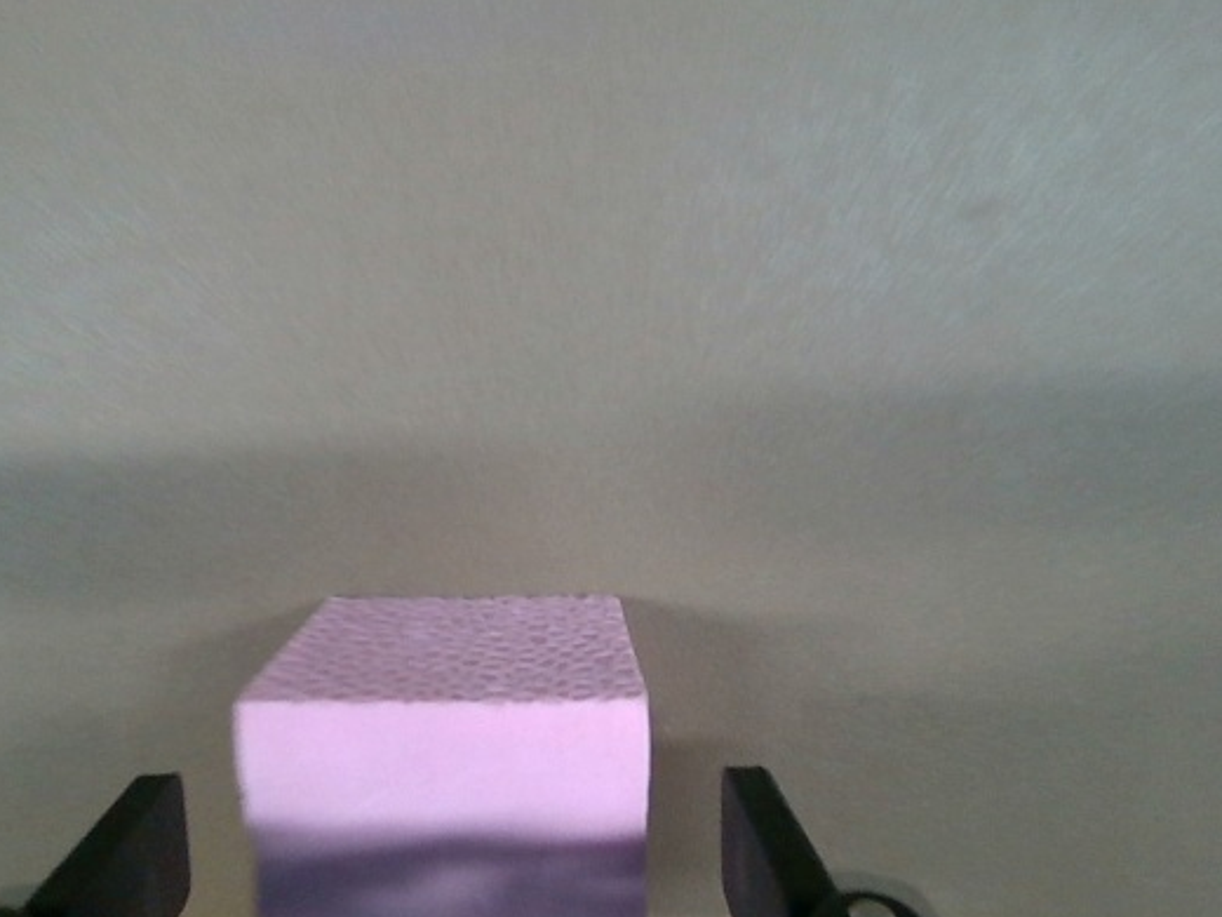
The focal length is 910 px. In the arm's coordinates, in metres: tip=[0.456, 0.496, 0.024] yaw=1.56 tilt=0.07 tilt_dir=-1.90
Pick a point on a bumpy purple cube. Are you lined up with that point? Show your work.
Bumpy purple cube: pixel (442, 800)
Where the gripper would land: (458, 781)
Offset right in the image ≈ 0.002 m
Offset up in the image ≈ 0.014 m, after correcting for the viewing angle (in raw pixels, the point is below the landing spot)
Image right, in the arm's axes = (cos(yaw), sin(yaw)) = (cos(1.56), sin(1.56)) = (0.011, 1.000)
Image up, in the arm's axes = (-sin(yaw), cos(yaw)) = (-1.000, 0.011)
Move = offset right * image right + offset up * image up = 0.002 * (0.011, 1.000) + 0.014 * (-1.000, 0.011) = (-0.014, 0.002) m
New position = tip + move = (0.456, 0.496) + (-0.014, 0.002) = (0.442, 0.498) m
Length of the move = sqrt((-0.014)^2 + 0.002^2) = 0.014 m
Lined up (within 0.02 m)? 0.014 < 0.02, so yes
